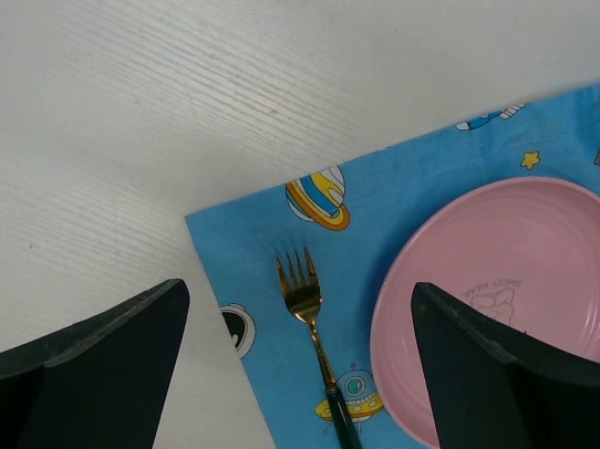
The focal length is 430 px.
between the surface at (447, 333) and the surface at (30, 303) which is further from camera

The surface at (30, 303)

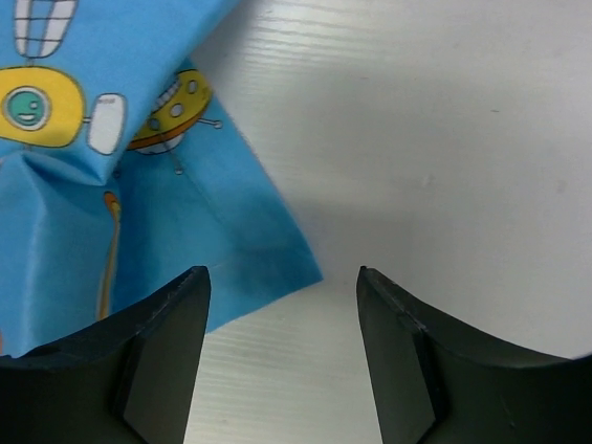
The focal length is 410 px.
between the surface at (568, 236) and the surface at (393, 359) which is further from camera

The surface at (568, 236)

